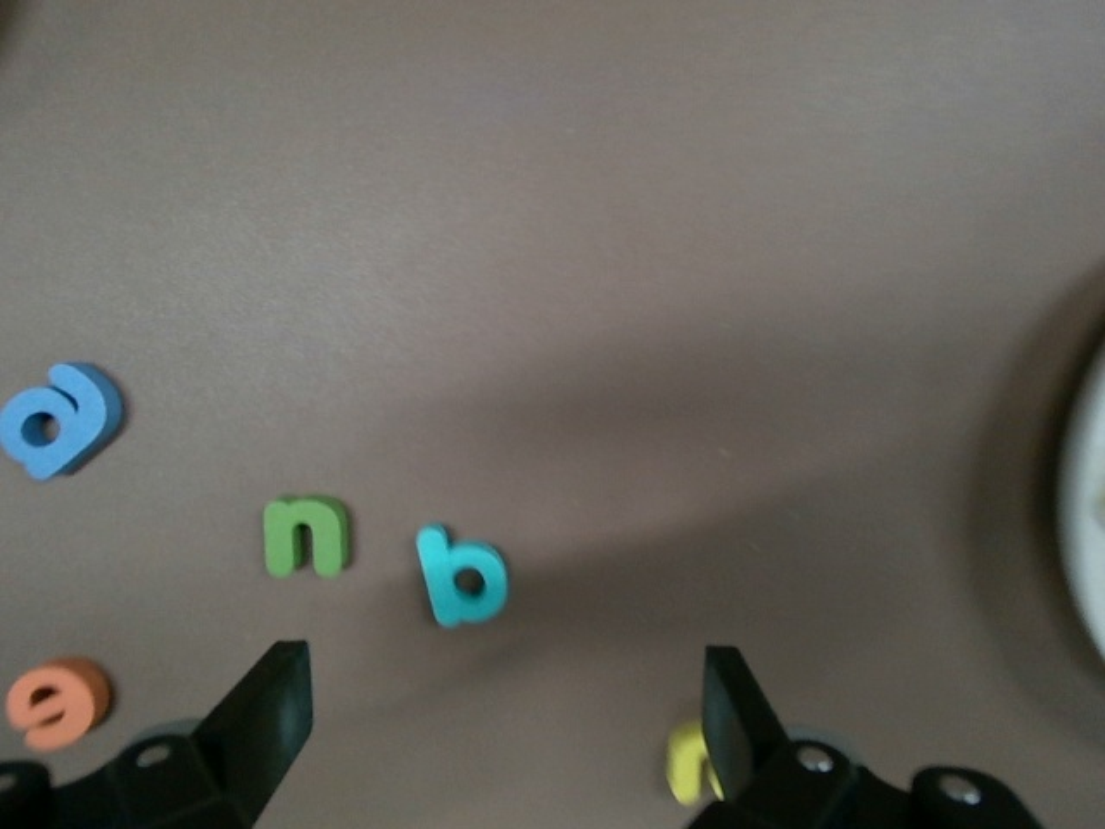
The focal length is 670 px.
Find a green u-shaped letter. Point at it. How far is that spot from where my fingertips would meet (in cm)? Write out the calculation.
Where the fingertips would meet: at (512, 660), depth ≈ 16.4 cm
Green u-shaped letter: at (309, 536), depth ≈ 21.0 cm
Forward = object depth − fingertip depth = 21.0 − 16.4 = 4.6 cm
Right of the fingertips ≈ -6.7 cm
Down from the fingertips ≈ -2.2 cm
Distance = √(forward² + right² + down²) = √(4.6² + (-6.7)² + (-2.2)²) = 8.4 cm
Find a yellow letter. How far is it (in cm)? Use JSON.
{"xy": [693, 760], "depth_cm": 22.1}
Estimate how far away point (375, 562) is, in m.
0.214
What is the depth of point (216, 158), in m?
0.198
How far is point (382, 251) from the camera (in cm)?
20.4
